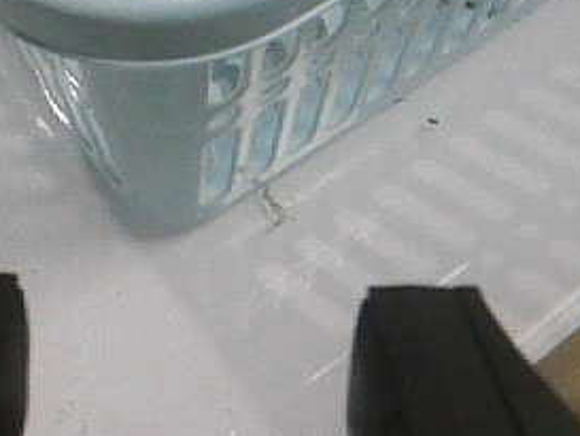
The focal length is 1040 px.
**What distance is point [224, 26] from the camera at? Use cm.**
Approximately 22.6 cm.

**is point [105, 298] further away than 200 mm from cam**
Yes.

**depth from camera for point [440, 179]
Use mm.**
Approximately 417 mm.

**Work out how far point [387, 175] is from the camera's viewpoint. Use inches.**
Approximately 16.4 in.

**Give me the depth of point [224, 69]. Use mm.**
Approximately 316 mm.

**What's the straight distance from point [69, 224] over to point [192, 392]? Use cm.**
Approximately 8.1 cm.

